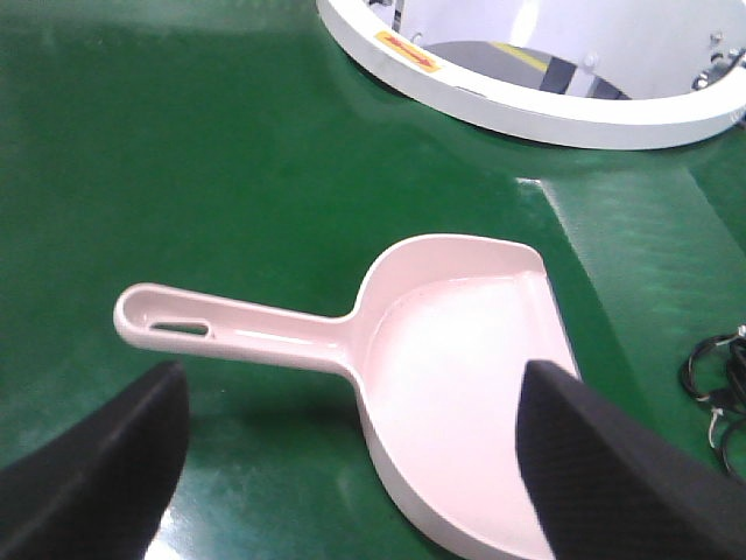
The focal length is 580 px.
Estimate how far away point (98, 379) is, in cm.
35.9
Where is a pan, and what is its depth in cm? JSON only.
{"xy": [451, 314], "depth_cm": 41.7}
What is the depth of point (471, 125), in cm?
58.2
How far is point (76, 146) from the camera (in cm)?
50.1
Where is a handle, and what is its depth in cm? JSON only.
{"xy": [156, 317], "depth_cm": 29.8}
